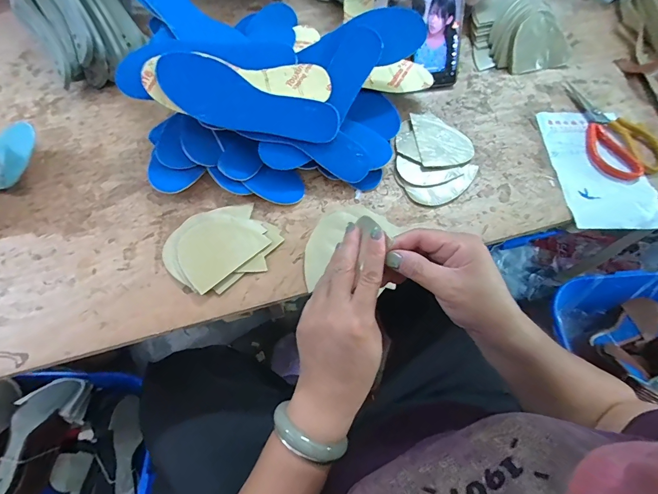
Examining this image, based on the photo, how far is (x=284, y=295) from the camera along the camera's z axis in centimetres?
42.7

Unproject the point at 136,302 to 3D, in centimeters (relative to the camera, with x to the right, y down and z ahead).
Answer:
(-23.2, 6.8, 42.4)

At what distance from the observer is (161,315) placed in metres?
0.416

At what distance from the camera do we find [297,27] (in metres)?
0.564

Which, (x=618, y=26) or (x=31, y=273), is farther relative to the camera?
(x=618, y=26)

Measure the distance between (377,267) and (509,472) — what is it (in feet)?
0.530

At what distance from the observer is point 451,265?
290 mm

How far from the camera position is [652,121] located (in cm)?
52.9

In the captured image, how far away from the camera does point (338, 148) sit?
0.473 meters

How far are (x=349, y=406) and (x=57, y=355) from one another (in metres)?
0.339

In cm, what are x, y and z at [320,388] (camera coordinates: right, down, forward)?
(-0.7, 12.0, 29.8)

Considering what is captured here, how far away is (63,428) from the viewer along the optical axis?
82.1 cm

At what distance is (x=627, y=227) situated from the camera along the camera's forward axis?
46.7cm

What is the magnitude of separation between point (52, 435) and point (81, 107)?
728mm

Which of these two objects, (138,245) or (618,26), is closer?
(138,245)

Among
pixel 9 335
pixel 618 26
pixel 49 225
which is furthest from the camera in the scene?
pixel 618 26

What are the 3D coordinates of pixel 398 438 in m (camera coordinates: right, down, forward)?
(0.076, 0.210, 0.384)

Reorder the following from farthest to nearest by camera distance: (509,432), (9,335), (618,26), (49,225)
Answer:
(618,26), (49,225), (9,335), (509,432)

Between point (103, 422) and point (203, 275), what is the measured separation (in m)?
0.697

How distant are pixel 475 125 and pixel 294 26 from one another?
33.1 centimetres

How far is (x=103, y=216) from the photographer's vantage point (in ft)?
1.565

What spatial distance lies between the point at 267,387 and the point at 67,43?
61.5cm
